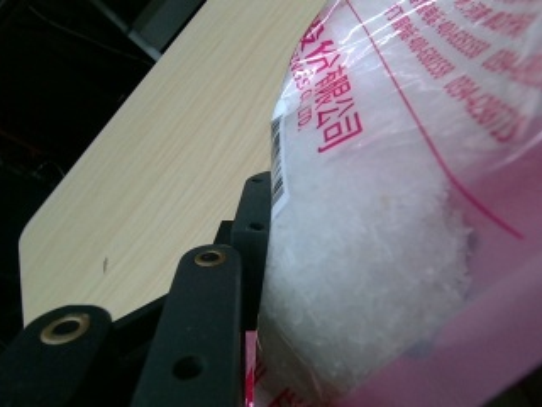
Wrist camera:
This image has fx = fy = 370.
(1) How far apart, point to point, are the point at 105,282 and the point at 215,353? In mm, please. Return JSON.
Solution: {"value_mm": 291}
(2) How far back is the point at 270,317 relative to the point at 215,353, as seen by the camera? In mm, please. Return JSON.
Solution: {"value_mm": 23}
(3) What distance is the point at 160,104 from the camera at? In mm, please. Return JSON.
Solution: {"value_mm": 411}
(4) When you look at this photo, can you tell me which of the two, the point at 226,50 or the point at 414,260, is positioned farther away from the camera that took it? Return JSON.
Solution: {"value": "point at 226,50"}
(5) Can you tell how far the point at 356,204 is from the camera? In mm, please. Return JSON.
Solution: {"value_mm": 69}
(6) For this image, determine the depth of the point at 105,282. In mm, please. Return JSON.
Solution: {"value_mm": 314}
